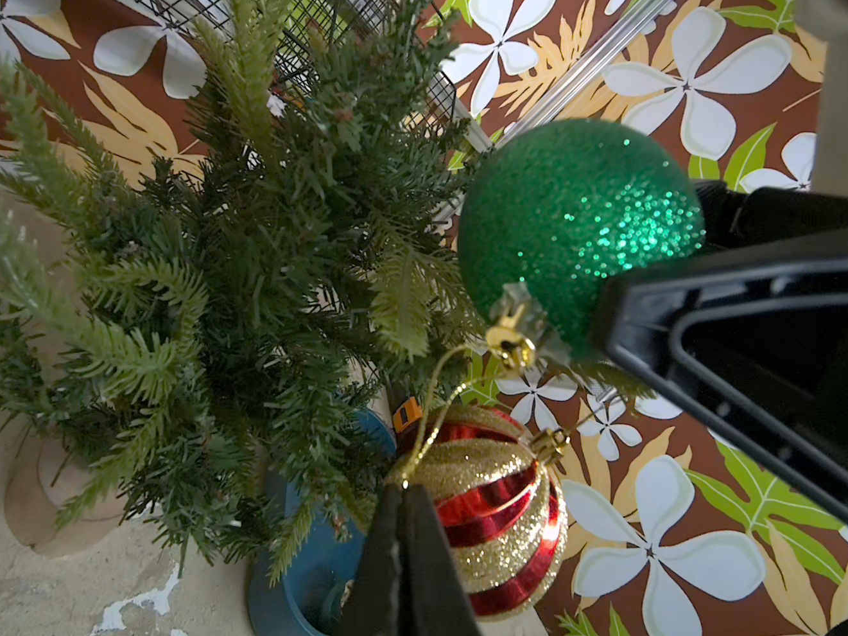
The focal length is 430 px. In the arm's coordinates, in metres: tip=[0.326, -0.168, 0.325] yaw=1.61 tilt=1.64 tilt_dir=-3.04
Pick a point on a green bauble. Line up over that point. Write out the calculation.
Green bauble: at (582, 205)
Going straight down, the gripper lands at: (403, 511)
Gap right in the image ≈ -0.016 m (as if seen from straight overhead; perspective puts the point's pixel right of the landing spot)
Gap up in the image ≈ 0.016 m
Image right, in the arm's axes = (cos(yaw), sin(yaw)) = (cos(1.61), sin(1.61)) = (-0.039, 0.999)
Image up, in the arm's axes = (-sin(yaw), cos(yaw)) = (-0.999, -0.039)
Move = gap right × image right + gap up × image up = -0.016 × (-0.039, 0.999) + 0.016 × (-0.999, -0.039) = (-0.015, -0.017) m
New position = tip + move = (0.326, -0.168) + (-0.015, -0.017) = (0.311, -0.185) m
Distance to move = √((-0.015)² + (-0.017)²) = 0.023 m
Already lined up (within 0.02 m)? 0.023 ≥ 0.02, so no
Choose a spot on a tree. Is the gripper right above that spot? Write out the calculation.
Tree: at (270, 291)
Going straight down, the gripper lands at: (403, 511)
Gap right in the image ≈ -0.044 m
Gap up in the image ≈ 0.091 m
Image right, in the arm's axes = (cos(yaw), sin(yaw)) = (cos(1.61), sin(1.61)) = (-0.039, 0.999)
Image up, in the arm's axes = (-sin(yaw), cos(yaw)) = (-0.999, -0.039)
Move = gap right × image right + gap up × image up = -0.044 × (-0.039, 0.999) + 0.091 × (-0.999, -0.039) = (-0.089, -0.048) m
New position = tip + move = (0.326, -0.168) + (-0.089, -0.048) = (0.237, -0.216) m
Distance to move = √((-0.089)² + (-0.048)²) = 0.101 m
Lined up (within 0.02 m)? 0.101 ≥ 0.02, so no
